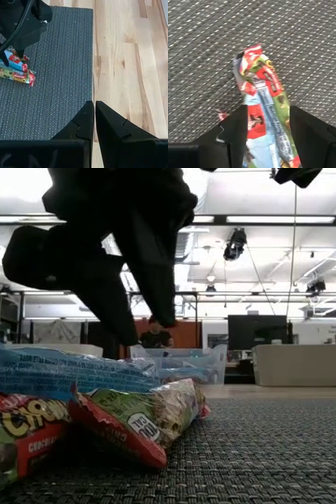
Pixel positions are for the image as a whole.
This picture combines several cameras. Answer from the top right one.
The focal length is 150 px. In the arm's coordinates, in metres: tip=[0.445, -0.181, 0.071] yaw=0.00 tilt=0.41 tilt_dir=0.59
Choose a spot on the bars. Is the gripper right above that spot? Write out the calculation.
Bars: at (263, 94)
Going straight down, the gripper lands at: (257, 104)
Error right in the image ≈ 0.008 m
Error up in the image ≈ 0.007 m
Image right, in the arm's axes = (cos(yaw), sin(yaw)) = (cos(0.00), sin(0.00)) = (1.000, 0.000)
Image up, in the arm's axes = (-sin(yaw), cos(yaw)) = (0.000, 1.000)
Move = error right × image right + error up × image up = 0.008 × (1.000, 0.000) + 0.007 × (0.000, 1.000) = (0.008, 0.007) m
Target = tip + move = (0.445, -0.181) + (0.008, 0.007) = (0.453, -0.174) m
Length of the move = √(0.008² + 0.007²) = 0.011 m
Lined up (within 0.02 m)? 0.011 < 0.02, so yes
